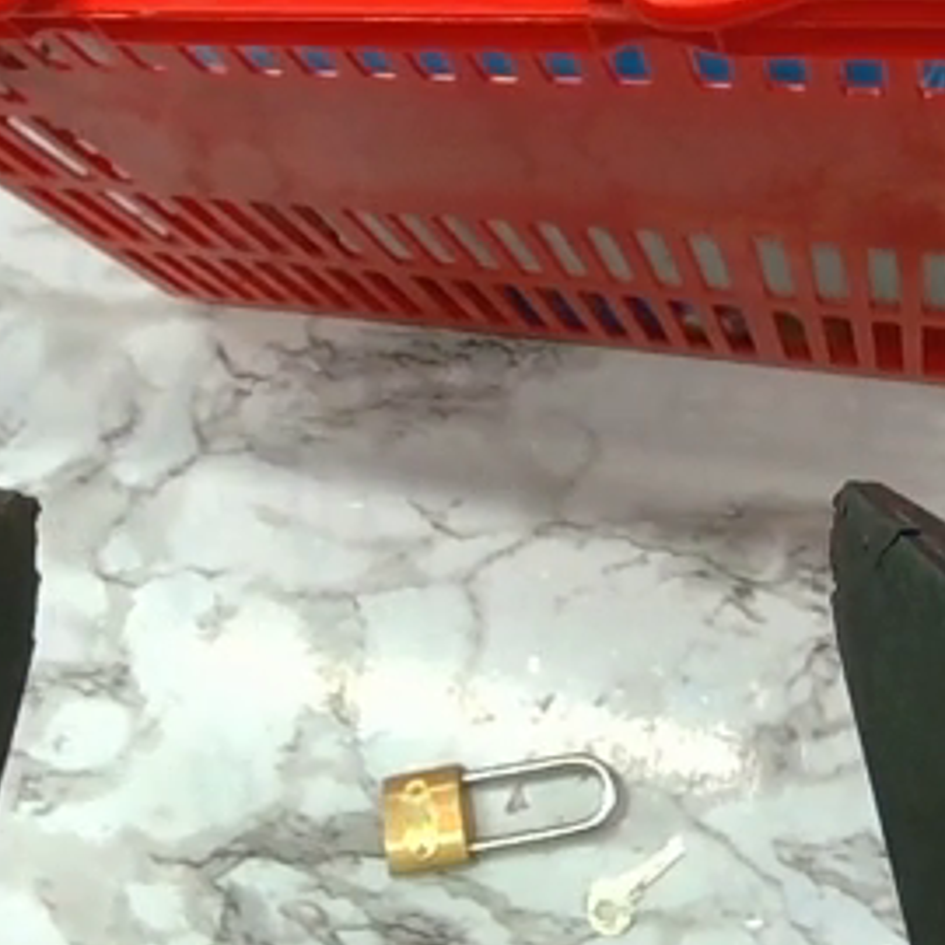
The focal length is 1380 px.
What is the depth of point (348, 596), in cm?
47.6
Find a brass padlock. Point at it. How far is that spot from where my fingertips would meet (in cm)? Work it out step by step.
Where the fingertips would meet: at (429, 515), depth ≈ 14.9 cm
Brass padlock: at (425, 806), depth ≈ 42.3 cm
Ahead = object depth - fingertip depth = 42.3 - 14.9 = 27.4 cm
Right of the fingertips ≈ -1.2 cm
Down from the fingertips ≈ 12.6 cm
Distance = √(ahead² + right² + down²) = √(27.4² + (-1.2)² + 12.6²) = 30.2 cm
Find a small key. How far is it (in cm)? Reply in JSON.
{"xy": [610, 901], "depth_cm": 40.4}
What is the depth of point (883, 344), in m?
0.417
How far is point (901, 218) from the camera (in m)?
0.331
